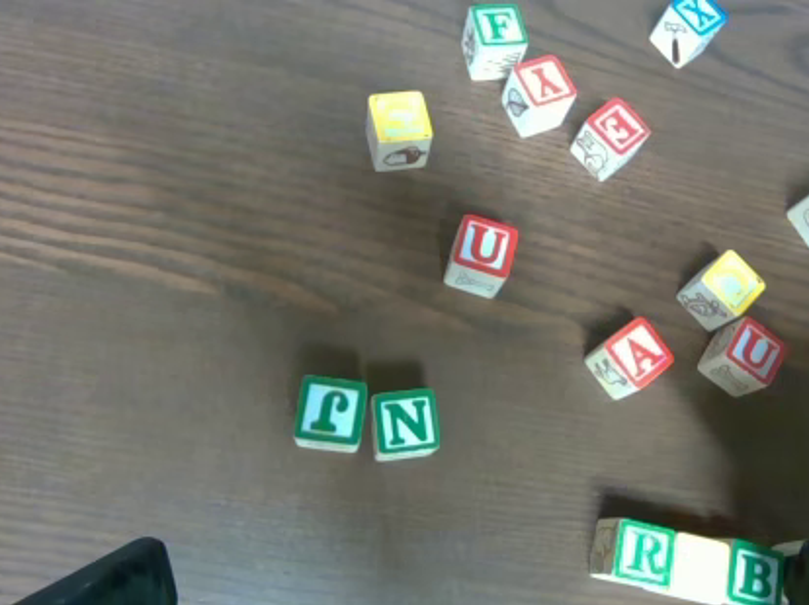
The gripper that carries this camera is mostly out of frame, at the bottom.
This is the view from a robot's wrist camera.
Of the skewed yellow cube at (399, 123) and the red-lettered cube at (630, 360), the one closer to the gripper's fingertips is the red-lettered cube.
